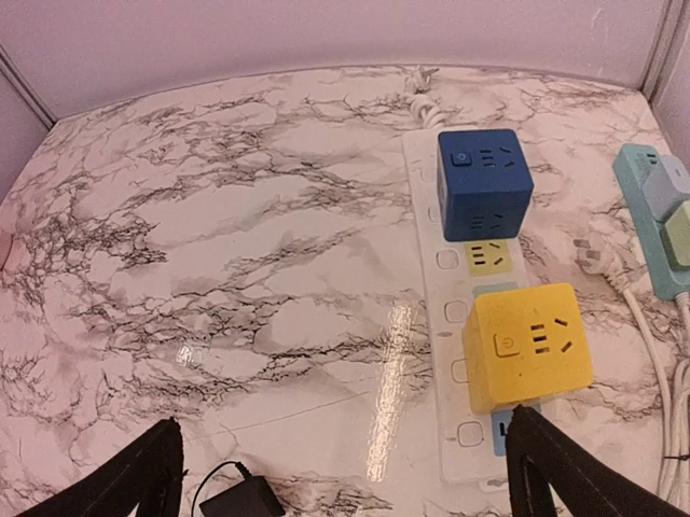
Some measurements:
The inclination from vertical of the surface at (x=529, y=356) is 88°.
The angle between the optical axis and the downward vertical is 32°.
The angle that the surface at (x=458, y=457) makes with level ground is 4°.
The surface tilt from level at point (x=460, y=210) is 89°.
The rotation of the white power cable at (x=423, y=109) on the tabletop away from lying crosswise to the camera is 84°.
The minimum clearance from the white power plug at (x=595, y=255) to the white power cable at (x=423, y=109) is 0.171m.
